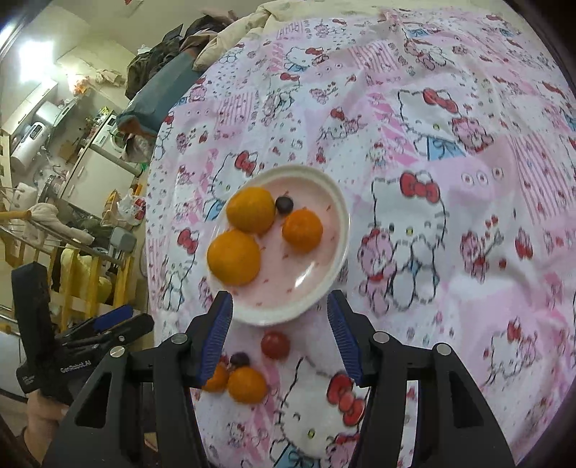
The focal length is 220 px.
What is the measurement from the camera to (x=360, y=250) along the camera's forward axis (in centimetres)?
20.7

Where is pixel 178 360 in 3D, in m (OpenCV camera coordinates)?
(-0.036, 0.042, 0.064)

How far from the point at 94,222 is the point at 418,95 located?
2.463 meters

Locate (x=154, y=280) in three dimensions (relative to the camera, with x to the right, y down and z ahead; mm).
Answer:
(-266, 86, 416)

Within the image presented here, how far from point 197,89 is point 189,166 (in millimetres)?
231

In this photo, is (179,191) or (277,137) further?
(179,191)

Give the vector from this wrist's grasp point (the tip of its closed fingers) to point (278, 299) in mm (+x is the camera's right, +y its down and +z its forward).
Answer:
(-2, 29, 108)

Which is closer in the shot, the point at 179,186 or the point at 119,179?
the point at 179,186

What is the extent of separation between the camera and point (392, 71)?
0.822 feet

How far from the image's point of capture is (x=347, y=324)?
0.086 metres

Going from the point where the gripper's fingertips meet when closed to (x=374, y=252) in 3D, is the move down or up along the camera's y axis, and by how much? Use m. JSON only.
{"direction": "up", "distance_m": 0.025}

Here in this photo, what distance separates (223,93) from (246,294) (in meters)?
0.475

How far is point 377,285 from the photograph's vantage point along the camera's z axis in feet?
0.588

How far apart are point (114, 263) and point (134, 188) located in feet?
3.847

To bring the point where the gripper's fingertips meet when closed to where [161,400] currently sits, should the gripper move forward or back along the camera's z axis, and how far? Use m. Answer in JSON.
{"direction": "back", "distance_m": 0.084}

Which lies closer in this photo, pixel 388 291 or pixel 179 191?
pixel 388 291

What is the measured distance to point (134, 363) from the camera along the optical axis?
6.2 cm

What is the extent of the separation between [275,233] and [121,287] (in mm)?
1413

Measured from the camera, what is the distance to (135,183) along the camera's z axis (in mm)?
2137

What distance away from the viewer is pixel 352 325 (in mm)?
85

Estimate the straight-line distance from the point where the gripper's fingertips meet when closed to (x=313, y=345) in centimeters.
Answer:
10.2

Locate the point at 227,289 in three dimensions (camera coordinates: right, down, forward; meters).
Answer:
(-0.065, 0.061, 0.268)

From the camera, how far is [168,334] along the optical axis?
0.938ft

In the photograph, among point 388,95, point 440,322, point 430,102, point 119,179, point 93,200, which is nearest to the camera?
point 440,322

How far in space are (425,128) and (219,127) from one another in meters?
0.380

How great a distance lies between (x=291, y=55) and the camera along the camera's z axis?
1.268 feet

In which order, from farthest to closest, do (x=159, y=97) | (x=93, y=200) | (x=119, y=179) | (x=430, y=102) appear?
(x=119, y=179) → (x=93, y=200) → (x=159, y=97) → (x=430, y=102)
